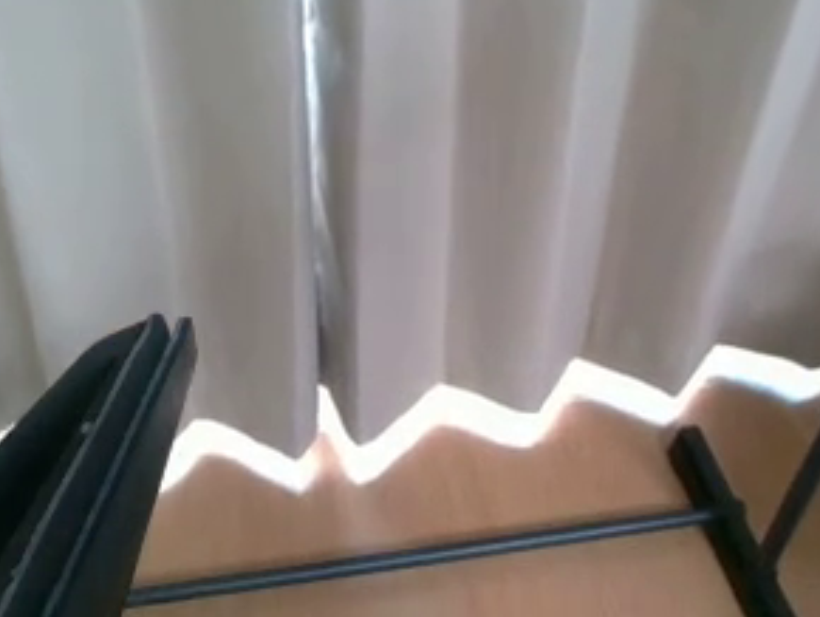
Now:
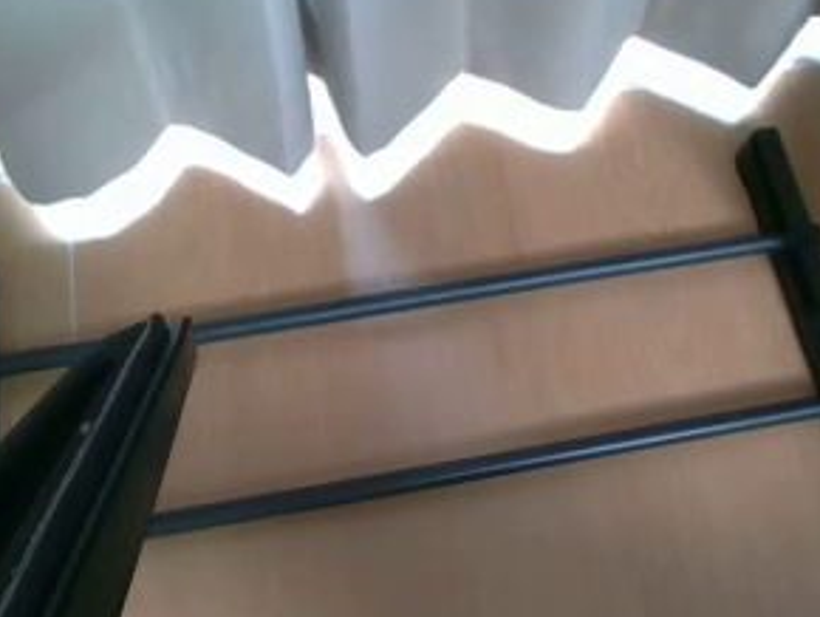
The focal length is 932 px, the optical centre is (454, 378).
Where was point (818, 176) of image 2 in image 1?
[737, 467]
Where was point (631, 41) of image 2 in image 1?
[576, 361]
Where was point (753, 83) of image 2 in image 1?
[675, 393]
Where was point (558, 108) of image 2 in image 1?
[518, 411]
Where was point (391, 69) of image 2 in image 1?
[385, 371]
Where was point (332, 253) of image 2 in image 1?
[328, 526]
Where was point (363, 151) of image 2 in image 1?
[358, 441]
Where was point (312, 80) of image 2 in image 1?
[319, 387]
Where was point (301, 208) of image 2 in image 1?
[301, 489]
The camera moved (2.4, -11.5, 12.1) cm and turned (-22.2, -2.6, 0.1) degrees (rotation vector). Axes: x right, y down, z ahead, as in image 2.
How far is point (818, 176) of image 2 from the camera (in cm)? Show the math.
Match in image 1: (737, 467)
Lens distortion: small
Corrected for the turn = (737, 467) rotated by (22.2, 2.6, -0.1) degrees = (797, 95)
Parallax in y = 95 - 176 = -81 px
Pixels from centre = 95 - 378 = -283 px
Depth = (focal length * move down - pixels from centre * move ahead) / parallax = (932 * (-11.5) - (-283) * 12.1) / (-81) = (-10718 - (-3424.3)) / (-81) = -7293.7 / (-81) = 90.0 cm
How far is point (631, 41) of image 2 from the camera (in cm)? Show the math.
Match in image 1: (576, 361)
Lens distortion: small
Corrected for the turn = (576, 361) rotated by (22.2, 2.6, -0.1) degrees = (632, -24)
Parallax in y = -24 - 41 = -65 px
Pixels from centre = -24 - 378 = -402 px
Depth = (focal length * move down - pixels from centre * move ahead) / parallax = (932 * (-11.5) - (-402) * 12.1) / (-65) = (-10718 - (-4864.2)) / (-65) = -5853.8 / (-65) = 90.1 cm
